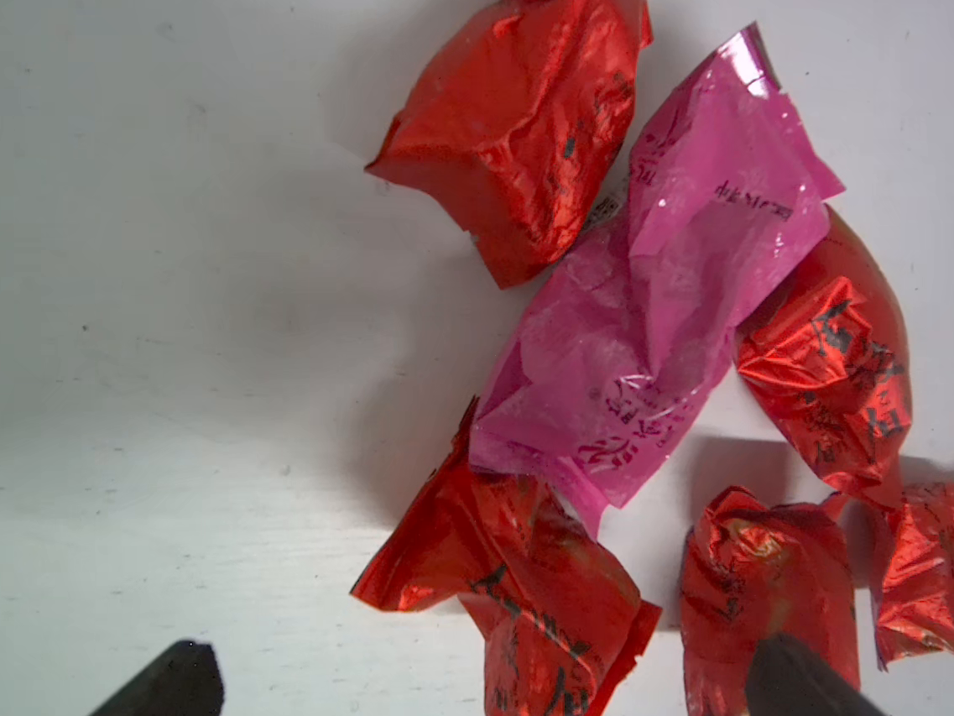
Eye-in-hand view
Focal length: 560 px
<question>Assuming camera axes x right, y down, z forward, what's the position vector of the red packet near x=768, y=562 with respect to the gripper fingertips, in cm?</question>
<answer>(8.6, 1.3, 8.0)</answer>
